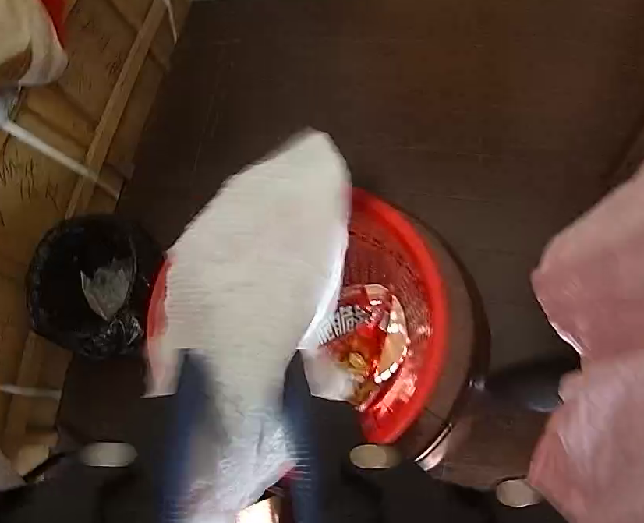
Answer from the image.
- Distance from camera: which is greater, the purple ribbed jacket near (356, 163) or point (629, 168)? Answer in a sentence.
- I can't find the purple ribbed jacket in this picture.
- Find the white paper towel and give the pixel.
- (263, 275)
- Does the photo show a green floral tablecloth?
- Nope
